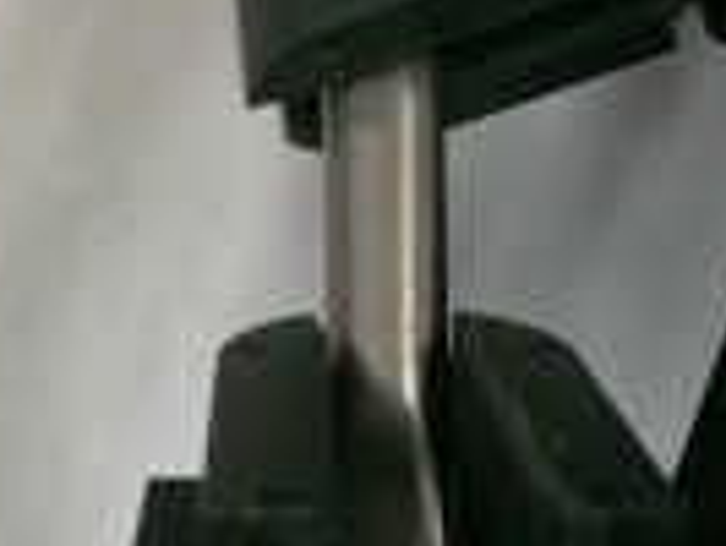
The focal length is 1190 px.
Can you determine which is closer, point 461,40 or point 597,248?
point 461,40

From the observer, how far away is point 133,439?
16.5cm

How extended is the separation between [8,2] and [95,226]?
0.035m

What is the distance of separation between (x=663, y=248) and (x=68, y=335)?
9.1 cm

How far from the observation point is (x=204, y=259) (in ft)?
0.559

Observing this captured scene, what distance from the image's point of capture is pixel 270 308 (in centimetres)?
17.2

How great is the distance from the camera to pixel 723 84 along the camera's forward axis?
19.1 centimetres

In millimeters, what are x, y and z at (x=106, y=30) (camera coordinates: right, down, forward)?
(-37, -35, 171)

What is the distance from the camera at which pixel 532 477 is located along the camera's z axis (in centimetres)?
7.6

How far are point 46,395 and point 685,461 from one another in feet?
0.313

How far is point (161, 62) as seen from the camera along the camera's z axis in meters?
0.172

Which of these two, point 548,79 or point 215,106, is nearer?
point 548,79

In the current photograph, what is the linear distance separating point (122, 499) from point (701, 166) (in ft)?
0.333

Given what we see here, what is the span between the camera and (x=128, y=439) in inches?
6.49

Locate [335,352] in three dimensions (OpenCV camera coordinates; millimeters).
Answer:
(-2, 6, 92)

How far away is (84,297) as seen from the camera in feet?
0.545

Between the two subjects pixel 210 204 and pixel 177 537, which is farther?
pixel 210 204

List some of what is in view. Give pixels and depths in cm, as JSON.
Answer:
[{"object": "silver metal utensil handle", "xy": [384, 221], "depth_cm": 9.2}]
